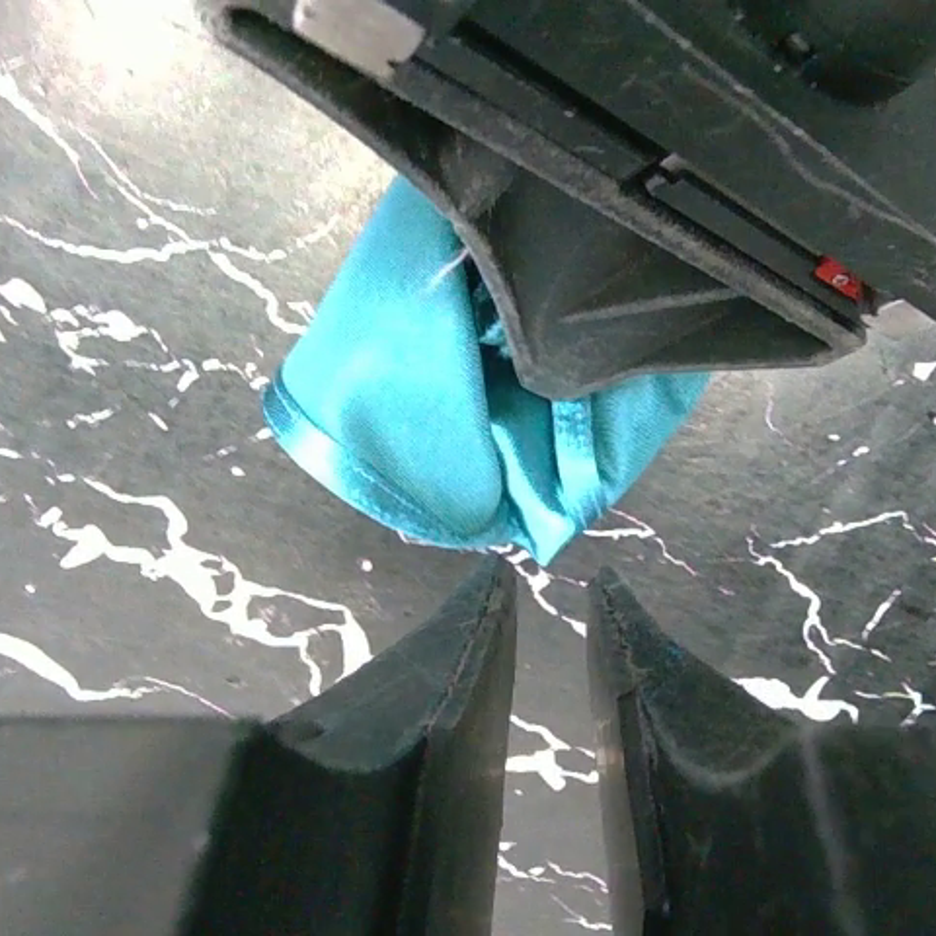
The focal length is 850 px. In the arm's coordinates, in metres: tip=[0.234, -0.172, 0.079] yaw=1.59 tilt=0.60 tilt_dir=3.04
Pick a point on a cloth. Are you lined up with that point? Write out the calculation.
Cloth: at (486, 467)
Going straight down, the gripper lands at: (533, 500)
Error right in the picture ≈ -0.011 m
Error up in the picture ≈ 0.009 m
Picture right, in the arm's axes = (cos(yaw), sin(yaw)) = (cos(1.59), sin(1.59)) = (-0.019, 1.000)
Picture up, in the arm's axes = (-sin(yaw), cos(yaw)) = (-1.000, -0.019)
Move = error right × picture right + error up × picture up = -0.011 × (-0.019, 1.000) + 0.009 × (-1.000, -0.019) = (-0.009, -0.011) m
Goal = tip + move = (0.234, -0.172) + (-0.009, -0.011) = (0.225, -0.183) m
Length of the move = √((-0.009)² + (-0.011)²) = 0.014 m
Lined up (within 0.02 m)? 0.014 < 0.02, so yes
